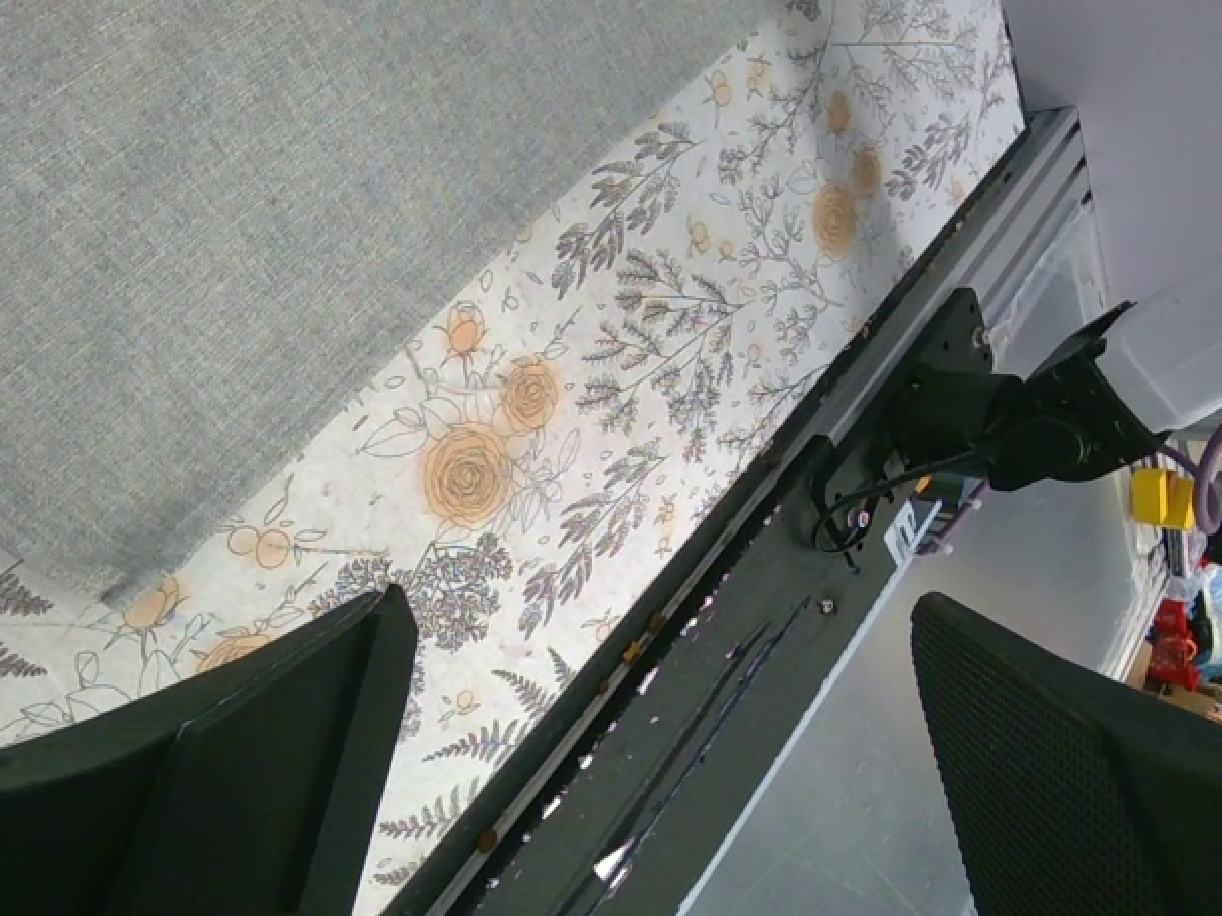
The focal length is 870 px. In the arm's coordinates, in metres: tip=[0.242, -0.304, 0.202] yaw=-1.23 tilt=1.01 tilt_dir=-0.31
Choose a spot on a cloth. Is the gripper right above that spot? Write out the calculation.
Cloth: at (164, 200)
Where the gripper would land: (258, 492)
Gap right in the image ~ -0.024 m
Gap up in the image ~ 0.089 m
Image right, in the arm's axes = (cos(yaw), sin(yaw)) = (cos(-1.23), sin(-1.23)) = (0.334, -0.942)
Image up, in the arm's axes = (-sin(yaw), cos(yaw)) = (0.942, 0.334)
Move = gap right * image right + gap up * image up = -0.024 * (0.334, -0.942) + 0.089 * (0.942, 0.334) = (0.076, 0.052) m
Goal = tip + move = (0.242, -0.304) + (0.076, 0.052) = (0.318, -0.252) m
Distance to move = sqrt(0.076**2 + 0.052**2) = 0.092 m
Lined up (within 0.02 m)? 0.092 >= 0.02, so no
